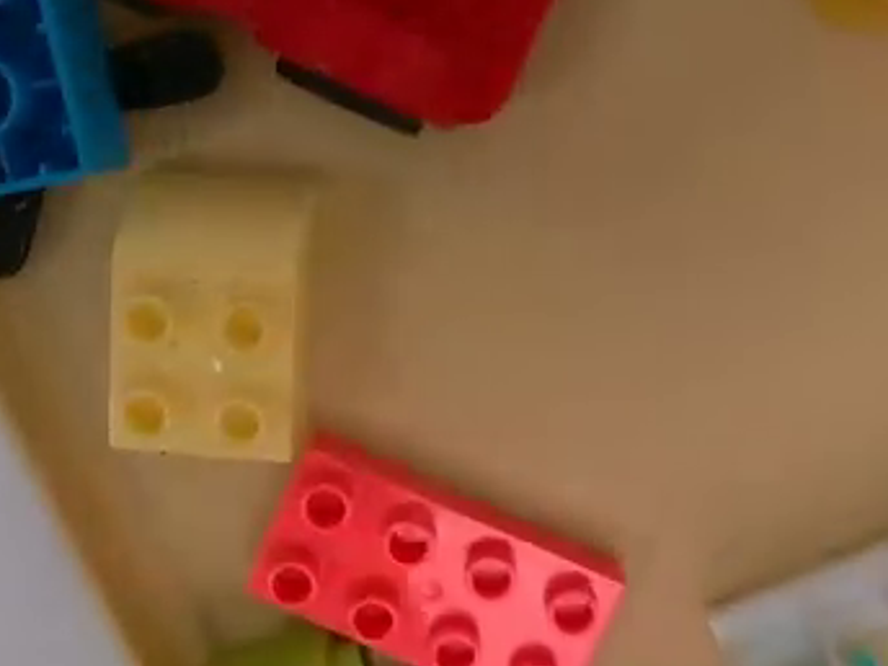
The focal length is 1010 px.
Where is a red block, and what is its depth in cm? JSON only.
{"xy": [496, 607], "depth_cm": 18.4}
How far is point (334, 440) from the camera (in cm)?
18.8
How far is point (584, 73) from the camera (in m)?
0.18
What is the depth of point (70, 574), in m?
0.20
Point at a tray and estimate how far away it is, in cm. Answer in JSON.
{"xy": [773, 285], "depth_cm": 18.1}
